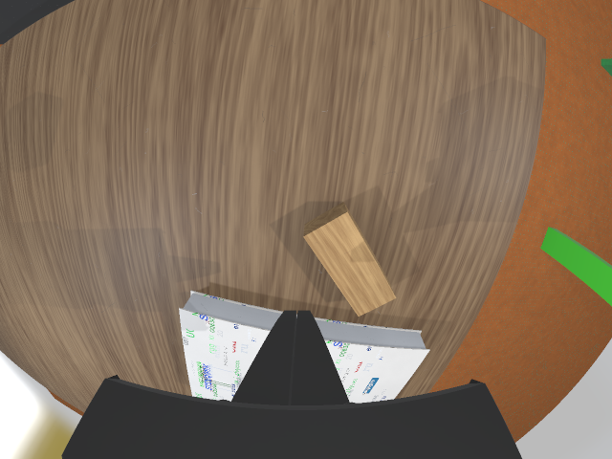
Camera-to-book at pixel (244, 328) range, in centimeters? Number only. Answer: 17.3
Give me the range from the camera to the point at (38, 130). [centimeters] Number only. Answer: 14.1
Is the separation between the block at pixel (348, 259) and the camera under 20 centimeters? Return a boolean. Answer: true
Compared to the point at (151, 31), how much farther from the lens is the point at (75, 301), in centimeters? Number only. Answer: 9.3
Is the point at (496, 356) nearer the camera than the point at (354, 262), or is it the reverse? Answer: point at (354, 262)
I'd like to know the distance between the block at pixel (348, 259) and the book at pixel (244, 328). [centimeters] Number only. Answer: 8.8
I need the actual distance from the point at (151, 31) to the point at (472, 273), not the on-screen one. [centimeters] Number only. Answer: 29.3
